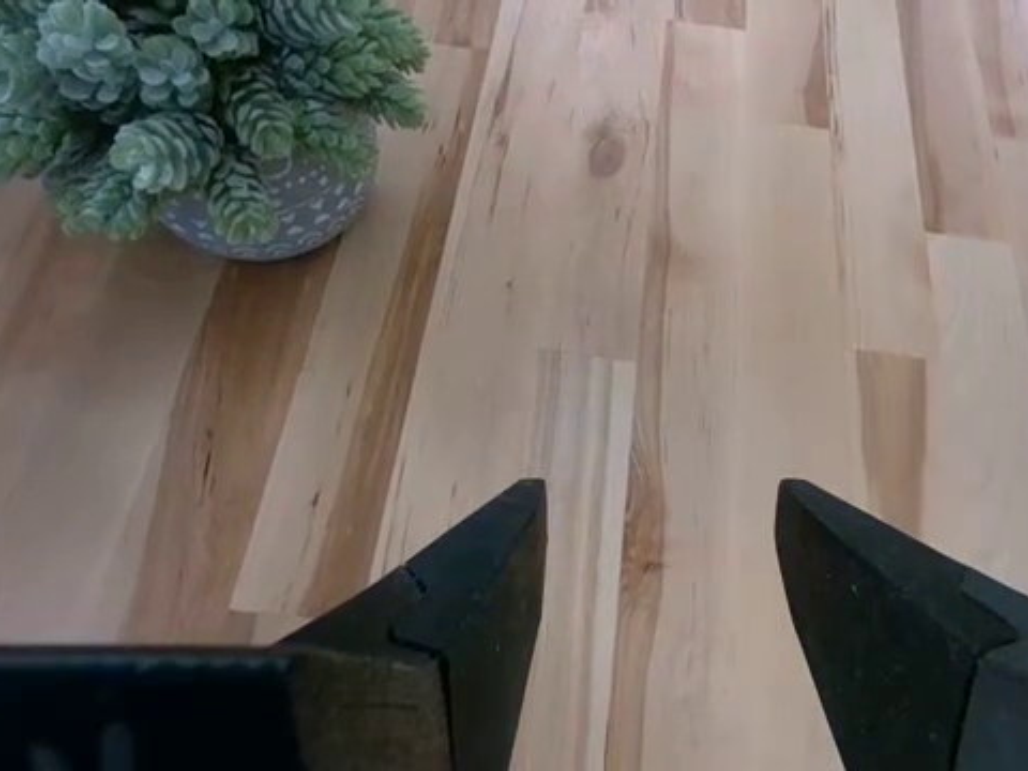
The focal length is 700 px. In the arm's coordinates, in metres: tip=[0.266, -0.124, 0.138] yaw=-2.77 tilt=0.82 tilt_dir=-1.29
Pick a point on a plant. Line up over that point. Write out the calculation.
Plant: pixel (135, 99)
Where the gripper would land: (596, 638)
Error right in the image ≈ -0.138 m
Error up in the image ≈ 0.125 m
Image right, in the arm's axes = (cos(yaw), sin(yaw)) = (cos(-2.77), sin(-2.77)) = (-0.932, -0.363)
Image up, in the arm's axes = (-sin(yaw), cos(yaw)) = (0.363, -0.932)
Move = error right × image right + error up × image up = -0.138 × (-0.932, -0.363) + 0.125 × (0.363, -0.932) = (0.174, -0.066) m
New position = tip + move = (0.266, -0.124) + (0.174, -0.066) = (0.440, -0.190) m
Distance to move = √(0.174² + (-0.066)²) = 0.186 m
Lined up before the move (within 0.02 m)? 0.186 ≥ 0.02, so no
